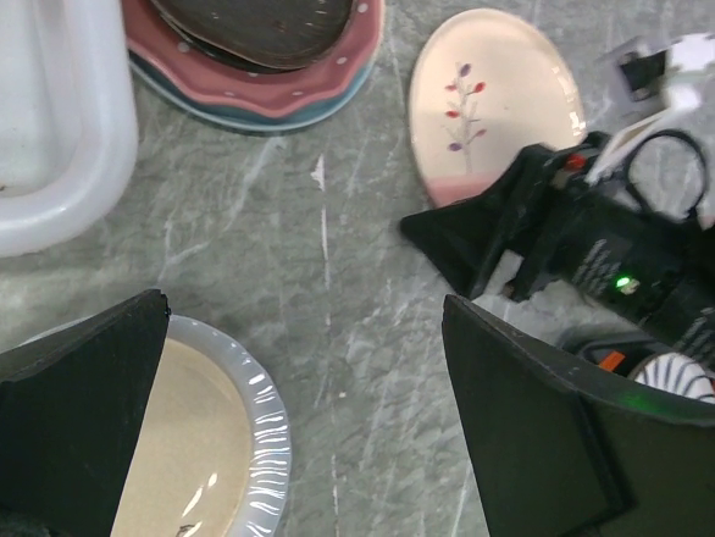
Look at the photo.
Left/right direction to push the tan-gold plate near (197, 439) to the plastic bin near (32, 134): left.
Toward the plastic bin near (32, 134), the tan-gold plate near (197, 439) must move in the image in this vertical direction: up.
